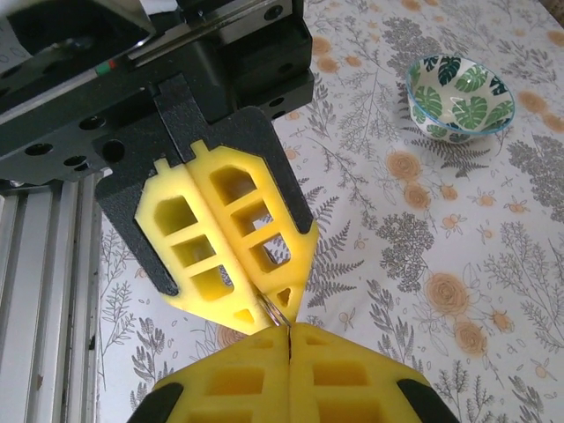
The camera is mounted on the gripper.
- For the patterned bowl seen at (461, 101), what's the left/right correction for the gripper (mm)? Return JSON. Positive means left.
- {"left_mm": -222}
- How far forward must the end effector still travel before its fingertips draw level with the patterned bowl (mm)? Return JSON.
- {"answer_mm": 372}
